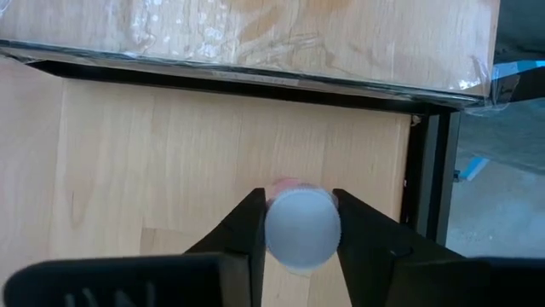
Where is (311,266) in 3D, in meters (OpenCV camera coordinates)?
(0.012, 0.036, 0.091)

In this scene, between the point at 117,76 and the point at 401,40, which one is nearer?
the point at 401,40

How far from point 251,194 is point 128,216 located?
0.287 ft

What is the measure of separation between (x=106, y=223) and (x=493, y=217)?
0.67 metres

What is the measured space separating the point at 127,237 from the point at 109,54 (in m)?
0.10

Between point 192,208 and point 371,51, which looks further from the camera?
point 192,208

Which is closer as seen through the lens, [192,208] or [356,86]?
[356,86]

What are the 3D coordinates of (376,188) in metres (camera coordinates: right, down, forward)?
(0.059, 0.018, 0.159)

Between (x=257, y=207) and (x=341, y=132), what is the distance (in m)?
0.09

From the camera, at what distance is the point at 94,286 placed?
36 millimetres

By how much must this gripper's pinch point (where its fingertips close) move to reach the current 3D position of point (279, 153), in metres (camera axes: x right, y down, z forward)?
(-0.007, -0.021, 0.045)

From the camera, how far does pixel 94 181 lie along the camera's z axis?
147mm

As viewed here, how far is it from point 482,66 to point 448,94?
19 mm

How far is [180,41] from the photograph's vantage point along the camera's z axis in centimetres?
10.6

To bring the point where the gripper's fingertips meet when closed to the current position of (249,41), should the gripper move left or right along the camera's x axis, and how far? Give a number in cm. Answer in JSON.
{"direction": "left", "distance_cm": 2.0}

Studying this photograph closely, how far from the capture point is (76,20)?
0.337 feet

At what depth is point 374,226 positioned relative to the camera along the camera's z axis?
0.242ft

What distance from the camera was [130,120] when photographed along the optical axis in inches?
5.83

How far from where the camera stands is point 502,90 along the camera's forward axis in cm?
10.9

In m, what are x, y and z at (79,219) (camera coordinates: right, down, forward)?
(-0.105, 0.034, 0.147)

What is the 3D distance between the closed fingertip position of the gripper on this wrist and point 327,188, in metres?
0.05

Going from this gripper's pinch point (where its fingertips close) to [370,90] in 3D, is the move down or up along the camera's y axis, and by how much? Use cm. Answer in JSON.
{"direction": "up", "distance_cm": 4.6}

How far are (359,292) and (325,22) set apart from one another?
0.320 feet

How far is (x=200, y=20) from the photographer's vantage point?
10.6 centimetres

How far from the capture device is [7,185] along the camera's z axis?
0.472 feet
